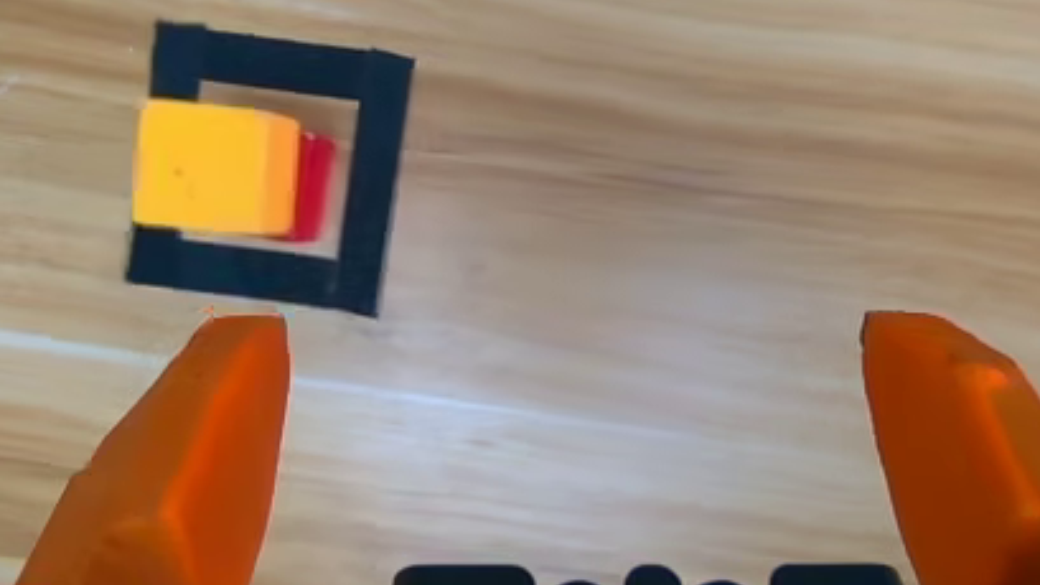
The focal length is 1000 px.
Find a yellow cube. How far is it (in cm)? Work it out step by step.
Pixel: (214, 164)
Opposite edges: (138, 161), (295, 175)
Size in the image = √((295 − 138)² + (175 − 161)²) = 158 px
True size ≈ 4.9 cm
Depth = focal length × true size / size in the image = 1000 × 4.9 / 158 = 31.0 cm
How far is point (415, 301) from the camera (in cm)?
39.3
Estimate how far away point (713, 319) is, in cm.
39.2
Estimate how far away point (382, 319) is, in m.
0.393
